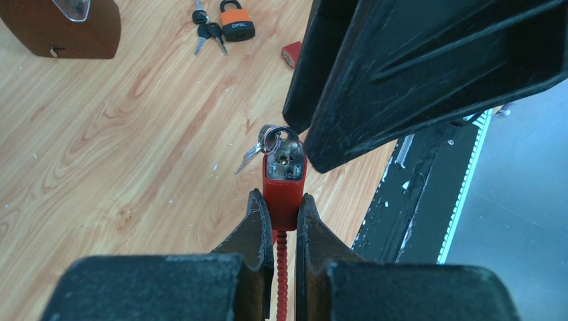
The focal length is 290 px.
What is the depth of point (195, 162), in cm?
38.4
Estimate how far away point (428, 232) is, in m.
0.41
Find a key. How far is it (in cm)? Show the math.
Location: (214, 28)
Edge pixels: (211, 22), (227, 55)
Apparent span = sqrt((227 - 211)^2 + (55 - 22)^2) = 37 px
Real span: about 5.4 cm
Distance = focal length * real span / apparent span = 290 * 5.4 / 37 = 42.3 cm
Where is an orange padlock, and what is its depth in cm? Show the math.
Location: (237, 25)
Edge pixels: (221, 23), (249, 16)
Apparent span = sqrt((249 - 221)^2 + (23 - 16)^2) = 29 px
Real span: about 4.2 cm
Distance = focal length * real span / apparent span = 290 * 4.2 / 29 = 42.0 cm
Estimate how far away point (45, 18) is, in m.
0.33
